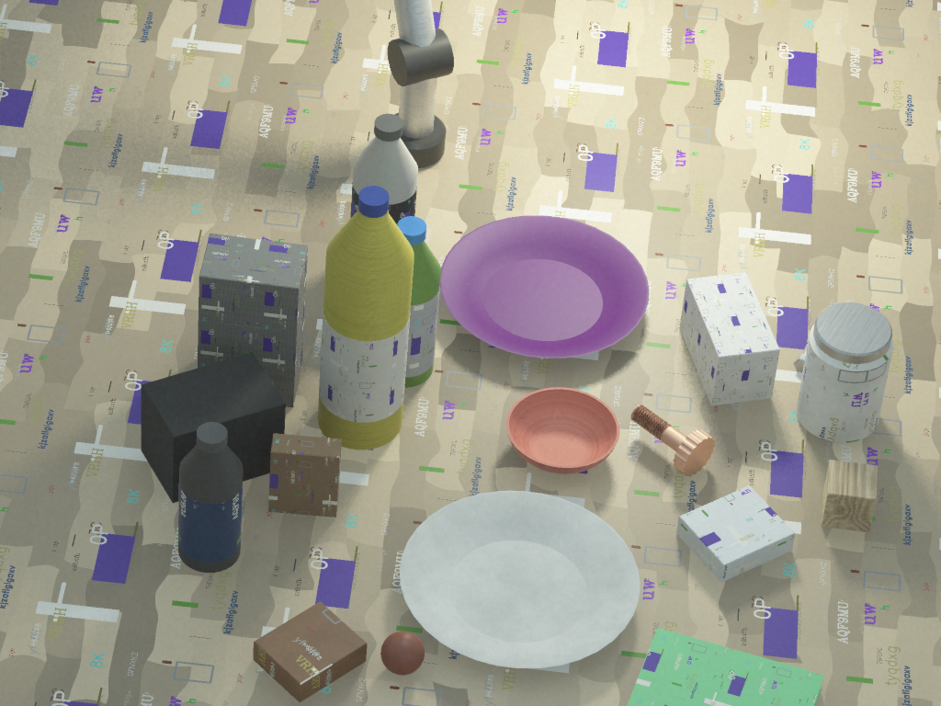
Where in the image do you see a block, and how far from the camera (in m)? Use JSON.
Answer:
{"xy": [849, 495], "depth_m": 3.682}

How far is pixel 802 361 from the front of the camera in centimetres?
386.8

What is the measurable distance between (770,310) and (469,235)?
0.34 meters

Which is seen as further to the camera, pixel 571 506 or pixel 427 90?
pixel 427 90

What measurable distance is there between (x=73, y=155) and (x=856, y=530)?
3.251ft

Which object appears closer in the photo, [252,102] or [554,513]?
[554,513]

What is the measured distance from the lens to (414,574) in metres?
3.61

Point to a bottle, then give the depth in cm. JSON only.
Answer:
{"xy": [209, 502], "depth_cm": 354.5}

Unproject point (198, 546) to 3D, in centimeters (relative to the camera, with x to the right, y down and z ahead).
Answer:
(-26.8, 19.1, 359.1)

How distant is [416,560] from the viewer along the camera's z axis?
11.881 feet

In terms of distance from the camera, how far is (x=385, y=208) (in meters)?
3.57

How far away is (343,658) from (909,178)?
3.285ft

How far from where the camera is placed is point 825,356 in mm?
3734

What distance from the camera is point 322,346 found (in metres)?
3.70

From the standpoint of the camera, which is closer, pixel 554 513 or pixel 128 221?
pixel 554 513

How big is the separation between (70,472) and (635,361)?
0.62 metres

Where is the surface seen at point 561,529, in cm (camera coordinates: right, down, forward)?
(9.2, 17.9, 367.4)

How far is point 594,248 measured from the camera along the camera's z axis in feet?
13.05

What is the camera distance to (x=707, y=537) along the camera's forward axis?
3659 millimetres
